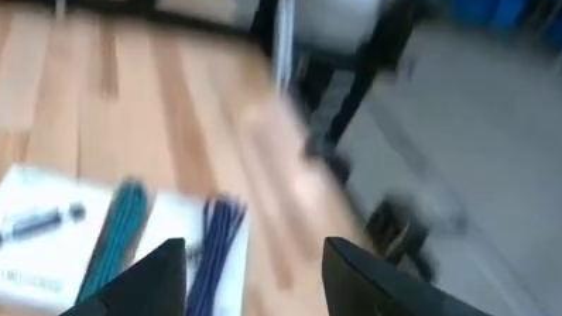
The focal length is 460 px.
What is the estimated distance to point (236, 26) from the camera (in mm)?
725

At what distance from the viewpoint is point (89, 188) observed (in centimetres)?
34.9

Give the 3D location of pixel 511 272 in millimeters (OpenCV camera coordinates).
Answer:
(807, 410, 1717)

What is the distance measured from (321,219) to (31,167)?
27.0 centimetres

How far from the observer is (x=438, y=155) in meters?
2.227

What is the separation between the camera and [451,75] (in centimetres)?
321.7

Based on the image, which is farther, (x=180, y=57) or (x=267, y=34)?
(x=267, y=34)

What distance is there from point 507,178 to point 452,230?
69.0 centimetres

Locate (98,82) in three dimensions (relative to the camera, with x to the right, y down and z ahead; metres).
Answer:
(-0.209, -0.087, 0.502)

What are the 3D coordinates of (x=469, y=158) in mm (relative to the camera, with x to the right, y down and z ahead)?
(886, 7, 2323)

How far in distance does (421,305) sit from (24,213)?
309 millimetres

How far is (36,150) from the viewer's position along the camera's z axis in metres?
0.380

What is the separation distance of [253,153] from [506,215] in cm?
180.6

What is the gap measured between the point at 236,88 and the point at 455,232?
1414 millimetres

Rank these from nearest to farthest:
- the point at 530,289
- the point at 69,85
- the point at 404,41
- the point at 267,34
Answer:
the point at 69,85
the point at 267,34
the point at 404,41
the point at 530,289

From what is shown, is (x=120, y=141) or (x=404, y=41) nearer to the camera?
(x=120, y=141)

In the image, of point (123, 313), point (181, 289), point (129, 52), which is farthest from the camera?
point (129, 52)

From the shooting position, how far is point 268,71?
0.689 m

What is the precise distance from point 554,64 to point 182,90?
12.366ft

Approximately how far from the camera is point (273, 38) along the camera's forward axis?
71.8 centimetres

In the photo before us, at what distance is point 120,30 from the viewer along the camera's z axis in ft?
2.056

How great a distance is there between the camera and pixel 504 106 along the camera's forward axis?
3111 mm

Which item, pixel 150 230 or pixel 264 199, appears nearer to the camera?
pixel 150 230
